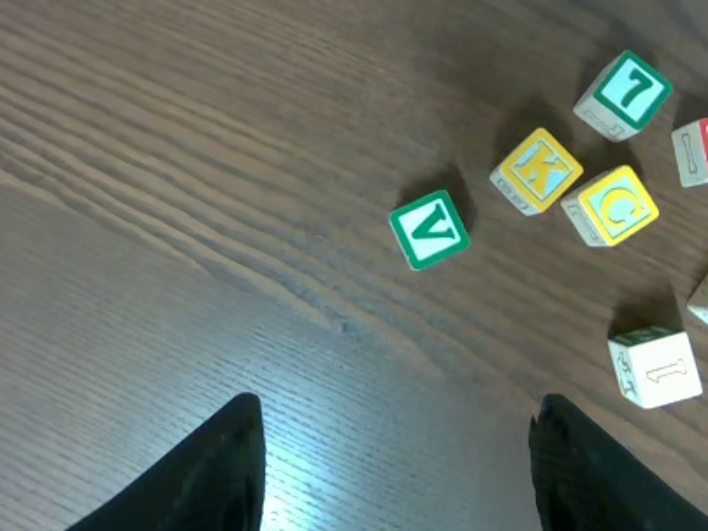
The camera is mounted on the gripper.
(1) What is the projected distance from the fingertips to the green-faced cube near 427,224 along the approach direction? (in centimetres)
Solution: About 17.1 cm.
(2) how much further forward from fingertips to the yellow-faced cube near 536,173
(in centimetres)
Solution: About 18.4 cm.
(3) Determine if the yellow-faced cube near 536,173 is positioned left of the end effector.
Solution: No.
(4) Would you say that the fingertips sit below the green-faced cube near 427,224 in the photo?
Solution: Yes.
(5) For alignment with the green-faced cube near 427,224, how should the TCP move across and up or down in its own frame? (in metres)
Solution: Right 0.016 m / down 0.046 m.
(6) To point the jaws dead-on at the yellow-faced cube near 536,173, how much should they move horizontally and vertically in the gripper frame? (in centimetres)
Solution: Right 6.8 cm / down 2.5 cm.
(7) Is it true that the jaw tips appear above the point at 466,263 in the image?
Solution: No.
